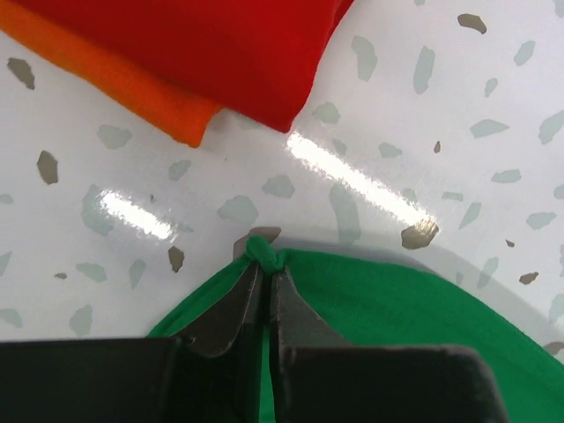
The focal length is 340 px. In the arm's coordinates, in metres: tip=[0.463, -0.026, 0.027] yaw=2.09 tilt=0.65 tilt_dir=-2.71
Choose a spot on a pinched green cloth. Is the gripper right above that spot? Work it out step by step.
Pinched green cloth: at (265, 254)
Going straight down, the gripper lands at: (267, 260)
Gap right in the picture ≈ -0.002 m
Gap up in the picture ≈ 0.007 m
Picture right, in the arm's axes = (cos(yaw), sin(yaw)) = (cos(2.09), sin(2.09)) = (-0.496, 0.868)
Picture up, in the arm's axes = (-sin(yaw), cos(yaw)) = (-0.868, -0.496)
Move = gap right × picture right + gap up × picture up = -0.002 × (-0.496, 0.868) + 0.007 × (-0.868, -0.496) = (-0.005, -0.005) m
Goal = tip + move = (0.463, -0.026) + (-0.005, -0.005) = (0.458, -0.031) m
Distance to move = √((-0.005)² + (-0.005)²) = 0.007 m
Lined up (within 0.02 m)? 0.007 < 0.02, so yes
